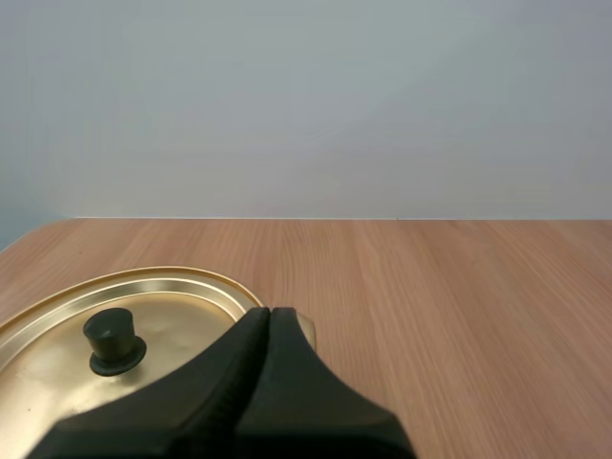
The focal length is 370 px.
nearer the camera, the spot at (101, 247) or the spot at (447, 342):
the spot at (447, 342)
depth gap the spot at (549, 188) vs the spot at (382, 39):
9.0 cm
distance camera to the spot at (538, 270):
40.5 cm
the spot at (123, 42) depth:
39.6 cm
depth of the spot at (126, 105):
43.0 cm
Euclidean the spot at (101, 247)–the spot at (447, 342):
39.3 cm
